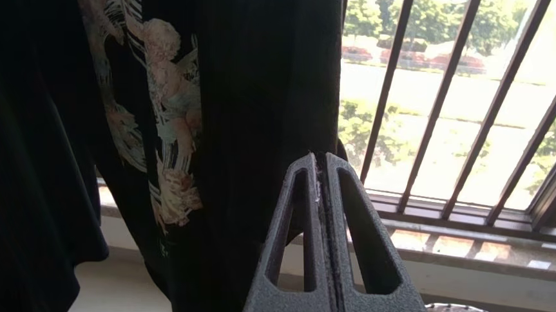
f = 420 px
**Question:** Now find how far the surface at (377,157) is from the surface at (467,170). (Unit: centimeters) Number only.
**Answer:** 22.7

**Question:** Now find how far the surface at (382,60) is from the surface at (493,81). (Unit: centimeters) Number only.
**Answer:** 25.2

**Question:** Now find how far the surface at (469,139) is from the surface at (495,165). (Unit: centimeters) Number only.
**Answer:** 11.9

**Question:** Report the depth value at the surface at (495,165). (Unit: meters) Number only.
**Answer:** 1.082

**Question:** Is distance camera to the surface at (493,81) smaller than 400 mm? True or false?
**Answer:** False

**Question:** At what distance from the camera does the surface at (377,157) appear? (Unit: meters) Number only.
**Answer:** 1.115

